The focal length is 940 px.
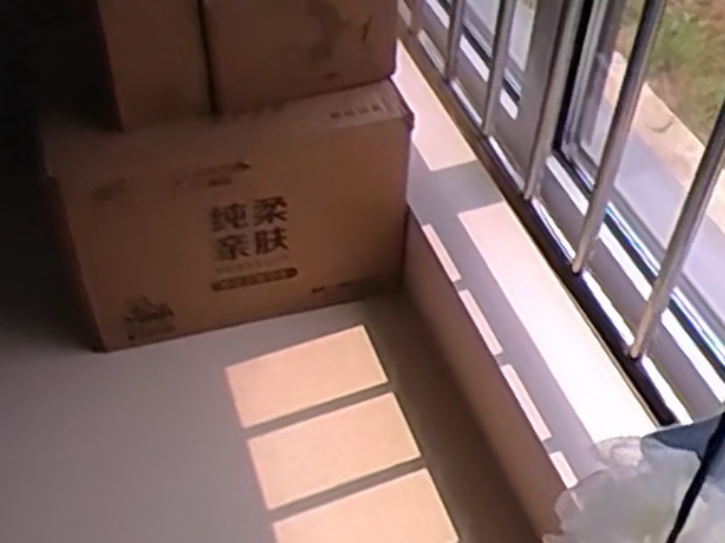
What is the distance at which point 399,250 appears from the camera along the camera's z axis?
4.320 feet

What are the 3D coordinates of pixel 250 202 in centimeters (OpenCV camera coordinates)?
(-14.2, -8.7, 118.4)

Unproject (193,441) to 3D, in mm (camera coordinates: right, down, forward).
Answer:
(-228, 229, 1261)

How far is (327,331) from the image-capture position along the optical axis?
1.403 meters

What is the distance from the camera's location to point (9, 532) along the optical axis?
4.186 feet

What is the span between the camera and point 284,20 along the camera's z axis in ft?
3.538

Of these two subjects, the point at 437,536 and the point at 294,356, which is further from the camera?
the point at 294,356

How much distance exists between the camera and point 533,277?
4.476 ft

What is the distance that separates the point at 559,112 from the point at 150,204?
0.545 meters

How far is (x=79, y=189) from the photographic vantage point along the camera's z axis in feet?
3.803

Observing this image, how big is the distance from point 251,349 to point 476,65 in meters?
0.514

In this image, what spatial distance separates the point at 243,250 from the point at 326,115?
229mm

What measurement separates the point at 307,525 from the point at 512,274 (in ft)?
1.565

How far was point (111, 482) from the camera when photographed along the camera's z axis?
50.39 inches

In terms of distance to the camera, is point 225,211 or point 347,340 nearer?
point 225,211

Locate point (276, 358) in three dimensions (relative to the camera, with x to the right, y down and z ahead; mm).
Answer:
(-118, 119, 1291)

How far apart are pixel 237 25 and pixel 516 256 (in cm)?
52.6

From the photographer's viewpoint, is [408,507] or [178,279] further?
[178,279]

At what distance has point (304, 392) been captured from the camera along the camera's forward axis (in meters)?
1.259

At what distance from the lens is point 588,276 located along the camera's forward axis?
1051 mm

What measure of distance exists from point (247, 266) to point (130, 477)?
0.327 m
